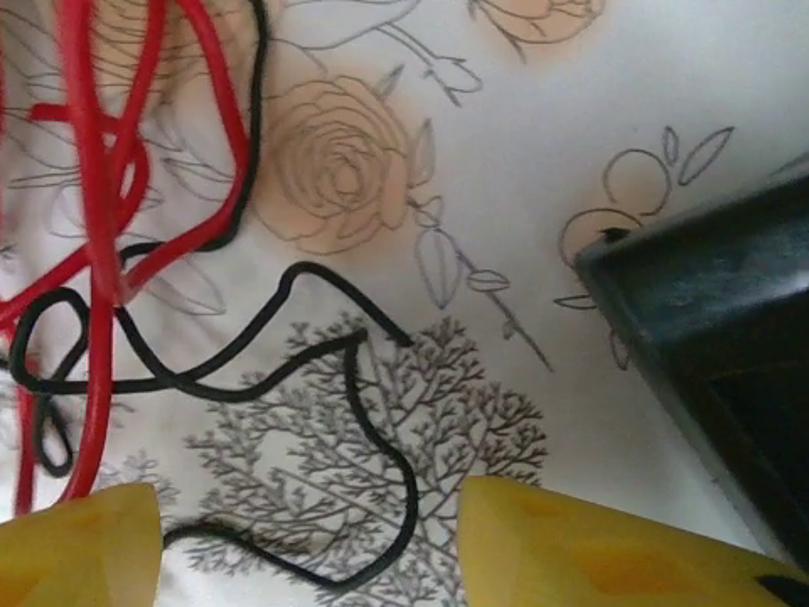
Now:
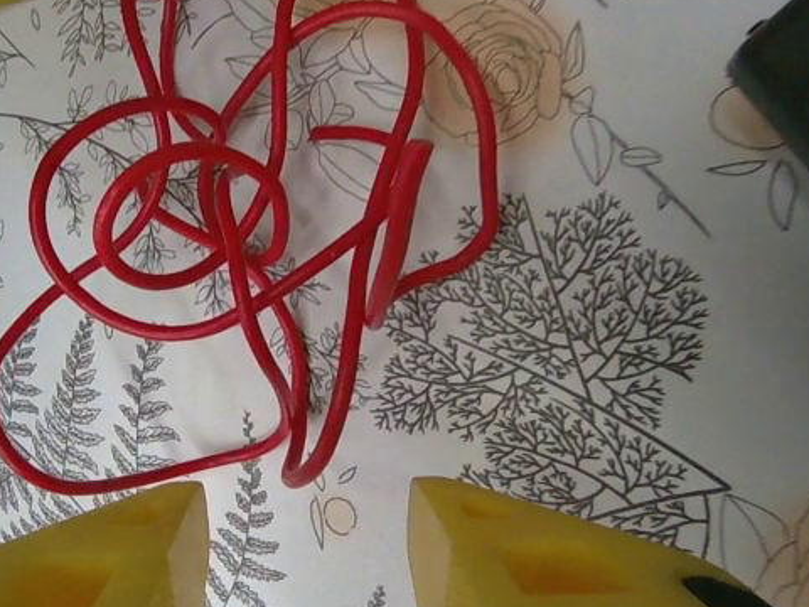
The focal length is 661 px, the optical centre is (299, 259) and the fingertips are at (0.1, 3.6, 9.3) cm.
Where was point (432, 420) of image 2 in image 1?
[256, 561]
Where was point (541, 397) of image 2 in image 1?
[376, 536]
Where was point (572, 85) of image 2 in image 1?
[419, 192]
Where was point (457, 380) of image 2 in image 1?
[284, 517]
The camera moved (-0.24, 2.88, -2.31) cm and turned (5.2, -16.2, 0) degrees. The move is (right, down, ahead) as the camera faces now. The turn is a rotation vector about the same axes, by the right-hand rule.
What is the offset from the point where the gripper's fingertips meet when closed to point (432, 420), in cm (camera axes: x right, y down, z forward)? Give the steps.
In image 1: (256, 561)
Lens distortion: small
With the camera's turn undone = (256, 561) rotated by (-5.2, 16.2, 0) degrees = (448, 645)
Parallax in y = 645 − 420 = 225 px
Pixels from centre = 645 − 259 = 386 px
Depth = (focal length × move down − pixels from centre × move ahead) / parallax = (661 × 2.88 − 386 × (-2.31)) / 225 = (1903.68 − (-891.66)) / 225 = 2795.34 / 225 = 12.4 cm
Right of the camera = (x − centre x) × depth / focal length = (432 − 299) × 12.4 / 661 = 2.5 cm
Down from the camera = (y − centre y) × depth / focal length = (420 − 259) × 12.4 / 661 = 3.0 cm
From the fingertips = (right, down, depth) − fingertips = (2.5, 3.0, 12.4) − (0.1, 3.6, 9.3) = (2.4, -0.6, 3.1) cm
Is that point where the fingertips would close? no
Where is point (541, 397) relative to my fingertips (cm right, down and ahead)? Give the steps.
In image 1: (376, 536)
Lens distortion: small
With the camera's turn undone = (376, 536) rotated by (-5.2, 16.2, 0) degrees = (586, 636)
Parallax in y = 636 − 397 = 239 px
Pixels from centre = 636 − 259 = 377 px
Depth = (focal length × move down − pixels from centre × move ahead) / parallax = (661 × 2.88 − 377 × (-2.31)) / 239 = (1903.68 − (-870.87)) / 239 = 2774.55 / 239 = 11.6 cm
Right of the camera = (x − centre x) × depth / focal length = (541 − 299) × 11.6 / 661 = 4.2 cm
Down from the camera = (y − centre y) × depth / focal length = (397 − 259) × 11.6 / 661 = 2.4 cm
From the fingertips = (right, down, depth) − fingertips = (4.2, 2.4, 11.6) − (0.1, 3.6, 9.3) = (4.1, -1.2, 2.3) cm
Is that point where the fingertips would close? no
